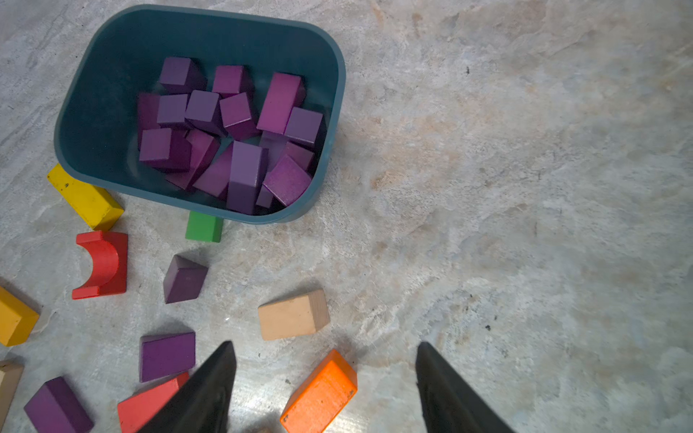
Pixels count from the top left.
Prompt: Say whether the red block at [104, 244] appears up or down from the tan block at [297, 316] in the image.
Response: up

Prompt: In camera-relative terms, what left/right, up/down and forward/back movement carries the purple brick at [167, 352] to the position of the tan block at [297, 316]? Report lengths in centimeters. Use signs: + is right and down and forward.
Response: [12.1, -3.6, -1.3]

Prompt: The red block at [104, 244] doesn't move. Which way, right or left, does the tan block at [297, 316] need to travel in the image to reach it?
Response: left

